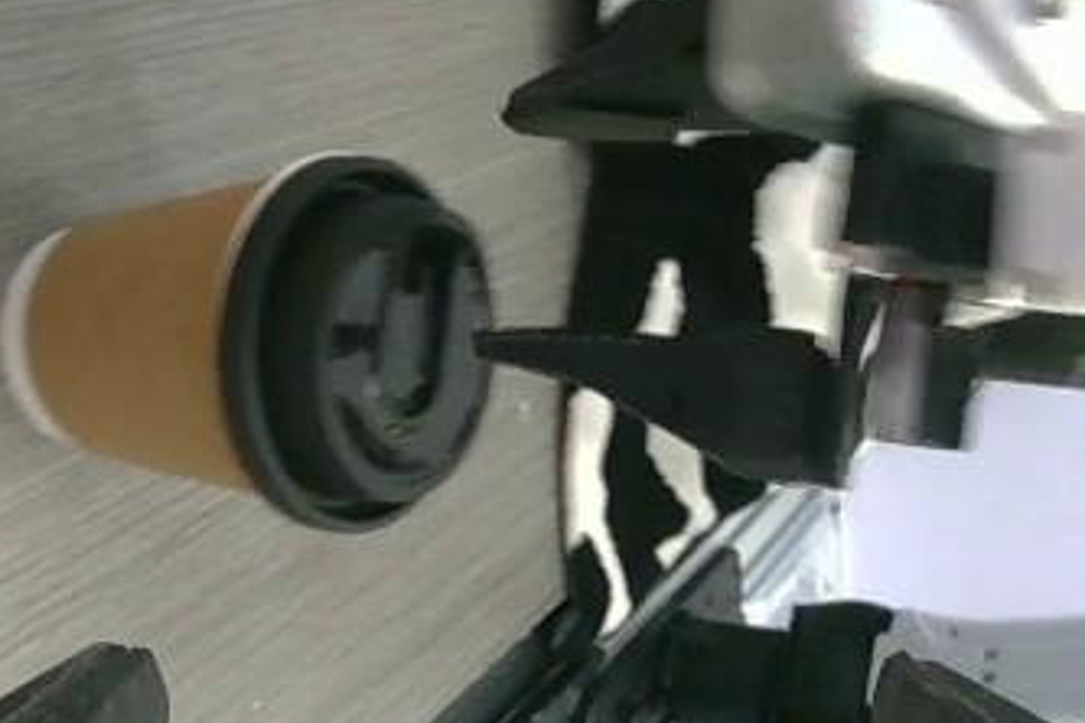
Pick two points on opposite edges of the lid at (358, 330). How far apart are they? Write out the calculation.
Real size ≈ 8.6 cm
Edges: (358, 157), (358, 529)
Apparent size = 529 − 157 = 372 px
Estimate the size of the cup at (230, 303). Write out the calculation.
Real size ≈ 11.8 cm
Edges: (44, 241), (486, 390)
Apparent size = √((486 − 44)² + (390 − 241)²) = 466 px
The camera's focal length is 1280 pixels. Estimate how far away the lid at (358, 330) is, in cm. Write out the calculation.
Distance from the camera = focal length × real size / apparent size = 1280 × 8.6 / 372 = 29.6 cm
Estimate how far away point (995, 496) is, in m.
0.905
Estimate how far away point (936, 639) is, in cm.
59.2
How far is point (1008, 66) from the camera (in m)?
0.131
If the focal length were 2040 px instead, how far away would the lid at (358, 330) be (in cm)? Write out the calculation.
Distance from the camera = focal length × real size / apparent size = 2040 × 8.6 / 372 = 47.2 cm
